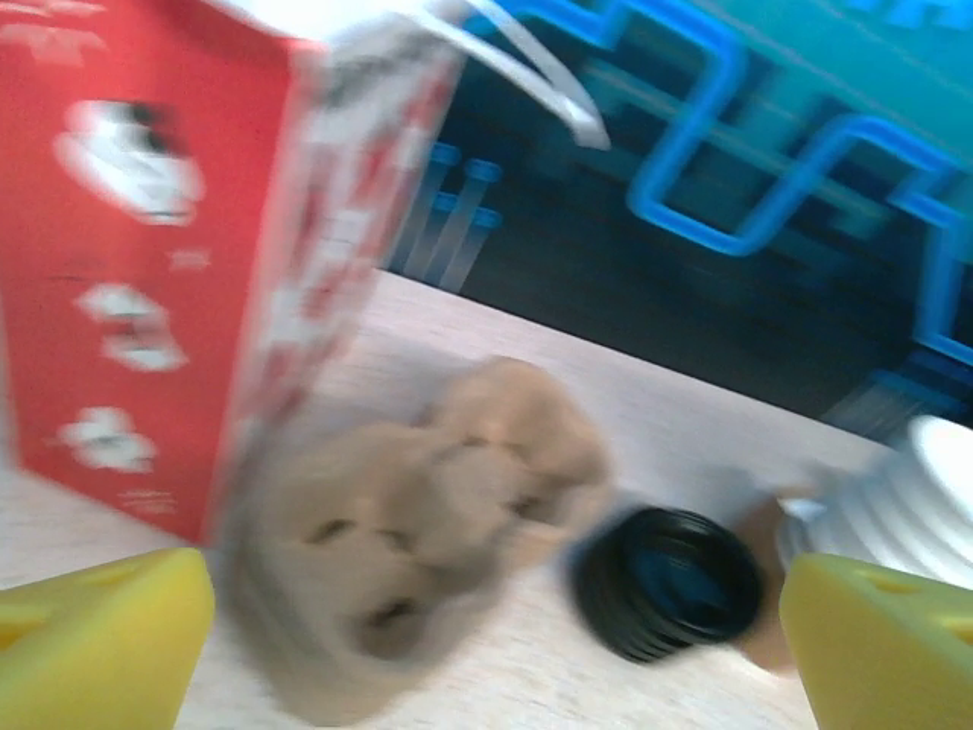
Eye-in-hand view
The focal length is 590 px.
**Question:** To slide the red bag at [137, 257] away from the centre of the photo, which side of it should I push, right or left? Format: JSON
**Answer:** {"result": "right"}

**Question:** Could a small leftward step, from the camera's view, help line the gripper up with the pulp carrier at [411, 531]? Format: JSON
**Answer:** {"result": "yes"}

